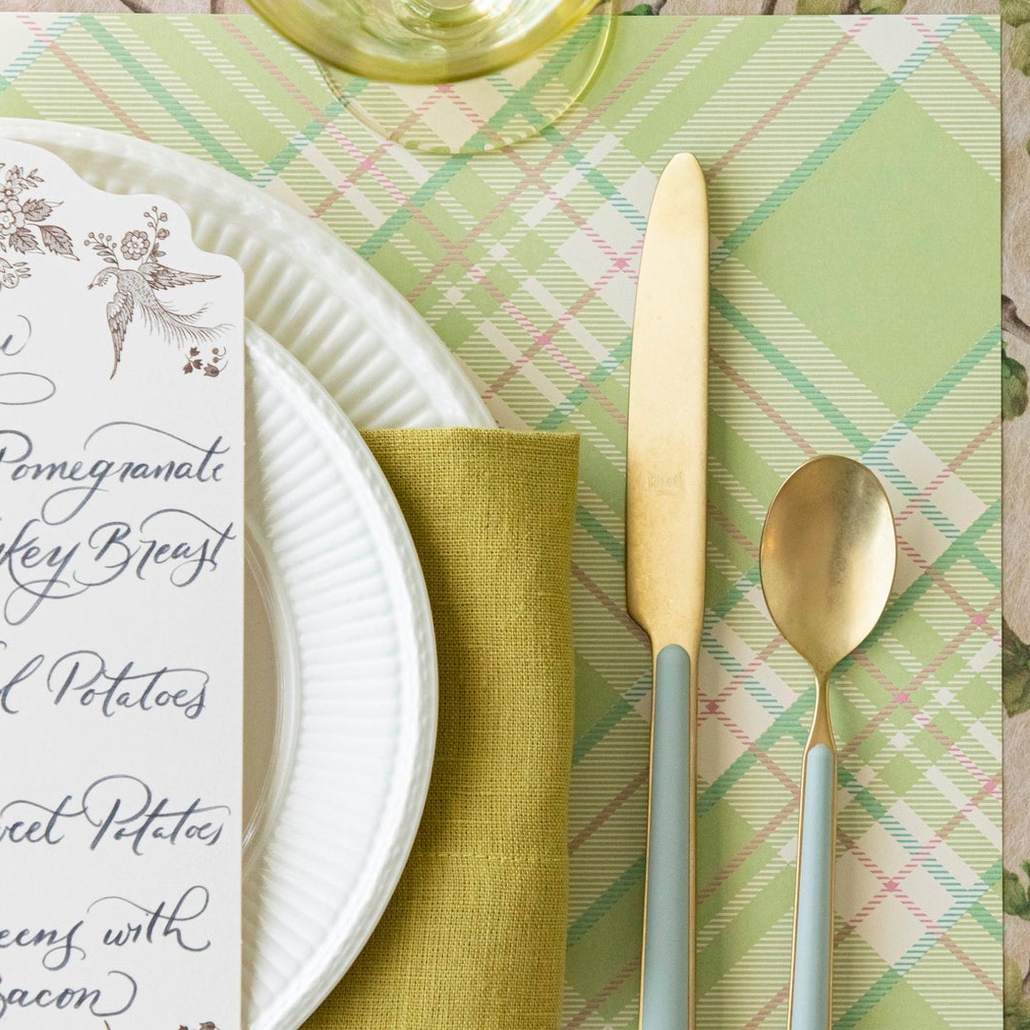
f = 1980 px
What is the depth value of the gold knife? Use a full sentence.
The z-distance from the camera to the gold knife is 19.3 inches.
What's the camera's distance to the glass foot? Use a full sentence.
Looking through the camera, the glass foot is about 19.8 inches away.
